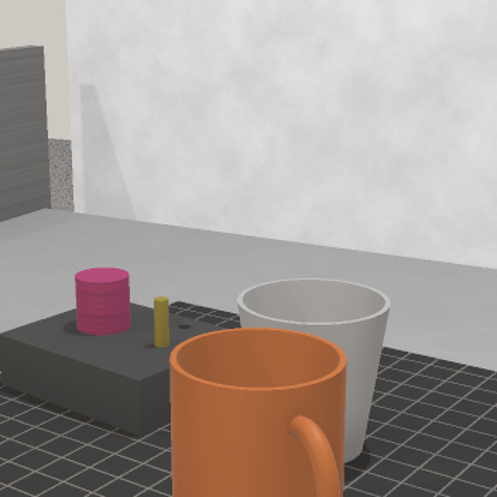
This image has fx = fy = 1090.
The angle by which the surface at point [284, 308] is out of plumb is 9°.
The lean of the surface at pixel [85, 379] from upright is 0°.
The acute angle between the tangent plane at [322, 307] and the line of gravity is 9°.
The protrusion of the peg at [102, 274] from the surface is 3.7 cm.
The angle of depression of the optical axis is 15°.
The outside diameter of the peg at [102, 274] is 3.7 cm.
